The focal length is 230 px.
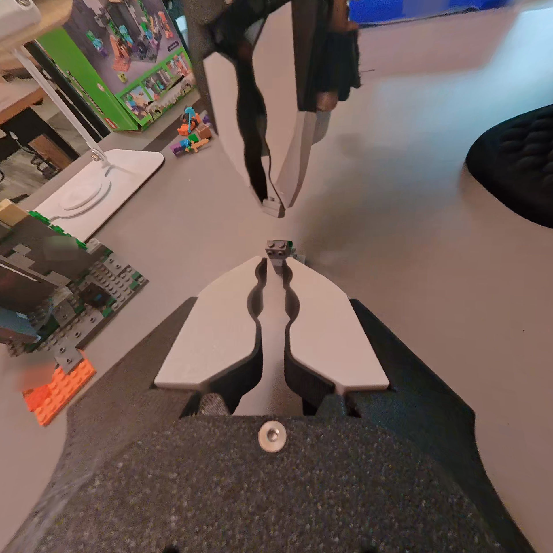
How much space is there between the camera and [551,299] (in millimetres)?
143

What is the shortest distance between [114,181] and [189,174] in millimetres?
128

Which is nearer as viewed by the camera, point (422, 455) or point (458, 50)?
point (422, 455)

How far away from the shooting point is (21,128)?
3.543ft

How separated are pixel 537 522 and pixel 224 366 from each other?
0.16m

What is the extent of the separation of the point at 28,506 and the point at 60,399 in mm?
62

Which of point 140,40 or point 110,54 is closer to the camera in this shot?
point 110,54

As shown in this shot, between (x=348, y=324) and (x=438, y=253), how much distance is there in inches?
5.46

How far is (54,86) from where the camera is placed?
100.1 centimetres

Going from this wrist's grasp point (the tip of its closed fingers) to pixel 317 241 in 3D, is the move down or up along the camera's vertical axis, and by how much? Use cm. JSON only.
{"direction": "up", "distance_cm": 2.2}

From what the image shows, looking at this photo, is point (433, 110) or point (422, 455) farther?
point (433, 110)

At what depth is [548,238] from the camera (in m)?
0.16

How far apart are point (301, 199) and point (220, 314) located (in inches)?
7.35

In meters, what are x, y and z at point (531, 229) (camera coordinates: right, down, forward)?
(0.185, -0.034, 0.168)

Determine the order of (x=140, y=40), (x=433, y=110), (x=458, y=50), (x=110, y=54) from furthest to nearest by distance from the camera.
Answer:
(x=140, y=40) → (x=110, y=54) → (x=458, y=50) → (x=433, y=110)

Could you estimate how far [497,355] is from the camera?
0.14 metres

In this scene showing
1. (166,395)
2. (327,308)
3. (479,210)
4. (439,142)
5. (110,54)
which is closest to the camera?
(166,395)

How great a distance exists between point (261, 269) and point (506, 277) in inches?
6.55

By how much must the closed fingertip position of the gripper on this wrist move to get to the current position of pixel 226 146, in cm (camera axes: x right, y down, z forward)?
(-3.3, -8.0, 1.6)

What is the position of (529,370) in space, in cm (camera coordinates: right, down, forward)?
(14.0, 5.2, 12.8)

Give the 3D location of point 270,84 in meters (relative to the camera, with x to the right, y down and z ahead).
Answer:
(-0.003, -0.102, 0.123)

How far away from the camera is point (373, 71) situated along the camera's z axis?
0.34 metres

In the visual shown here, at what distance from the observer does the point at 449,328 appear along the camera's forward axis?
14.8 centimetres

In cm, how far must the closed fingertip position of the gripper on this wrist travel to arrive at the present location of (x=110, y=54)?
48.1

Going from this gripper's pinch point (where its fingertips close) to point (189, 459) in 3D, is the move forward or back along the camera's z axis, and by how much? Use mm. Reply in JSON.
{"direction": "back", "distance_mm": 98}

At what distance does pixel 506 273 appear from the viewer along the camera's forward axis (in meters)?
0.16

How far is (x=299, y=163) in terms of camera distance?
137 mm
